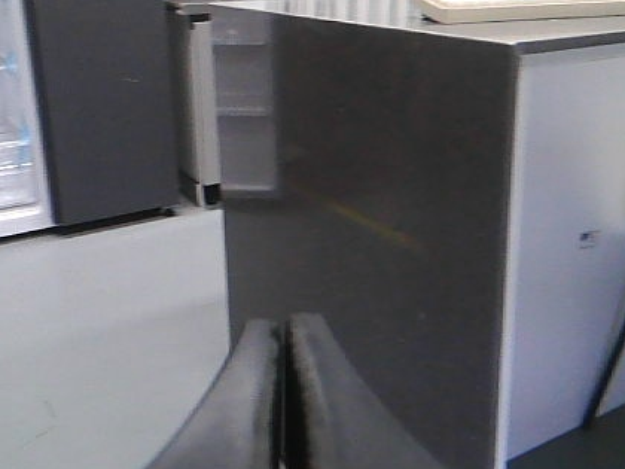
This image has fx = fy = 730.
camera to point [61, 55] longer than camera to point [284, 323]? yes
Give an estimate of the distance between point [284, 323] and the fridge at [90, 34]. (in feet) 8.8ft
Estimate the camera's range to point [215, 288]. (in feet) 7.6ft
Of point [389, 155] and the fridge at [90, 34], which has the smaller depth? point [389, 155]
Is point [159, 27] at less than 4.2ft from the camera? no
